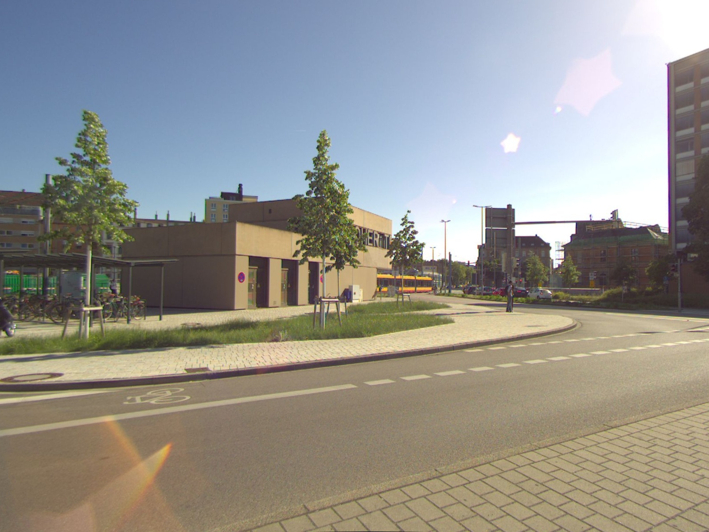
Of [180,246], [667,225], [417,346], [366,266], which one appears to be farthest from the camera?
[667,225]

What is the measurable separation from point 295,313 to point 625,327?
13.0m

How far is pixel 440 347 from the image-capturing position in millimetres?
9901

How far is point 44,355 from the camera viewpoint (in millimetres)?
9020

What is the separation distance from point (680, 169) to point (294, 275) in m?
72.8

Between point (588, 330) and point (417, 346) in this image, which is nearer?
point (417, 346)

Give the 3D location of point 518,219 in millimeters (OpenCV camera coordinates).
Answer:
(9921, -2685, 25960)

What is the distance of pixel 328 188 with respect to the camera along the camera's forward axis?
13934mm

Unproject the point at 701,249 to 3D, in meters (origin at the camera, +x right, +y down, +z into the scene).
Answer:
(32.67, -1.49, 39.75)

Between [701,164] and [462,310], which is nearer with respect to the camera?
[462,310]

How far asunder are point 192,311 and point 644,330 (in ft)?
60.4

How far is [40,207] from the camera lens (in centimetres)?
1157

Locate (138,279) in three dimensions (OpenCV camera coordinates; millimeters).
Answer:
(-12879, 772, 26680)

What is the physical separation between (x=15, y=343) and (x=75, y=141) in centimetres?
496

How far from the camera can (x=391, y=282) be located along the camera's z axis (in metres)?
57.3

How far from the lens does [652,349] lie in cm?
902

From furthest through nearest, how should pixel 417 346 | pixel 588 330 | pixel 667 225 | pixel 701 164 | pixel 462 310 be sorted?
pixel 667 225, pixel 701 164, pixel 462 310, pixel 588 330, pixel 417 346

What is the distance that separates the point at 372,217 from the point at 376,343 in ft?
99.4

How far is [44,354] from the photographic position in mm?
9335

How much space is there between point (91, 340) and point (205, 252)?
13887 millimetres

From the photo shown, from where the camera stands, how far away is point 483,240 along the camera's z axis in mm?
26097

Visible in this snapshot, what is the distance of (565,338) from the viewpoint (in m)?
11.1

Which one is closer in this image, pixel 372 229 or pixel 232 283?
pixel 232 283
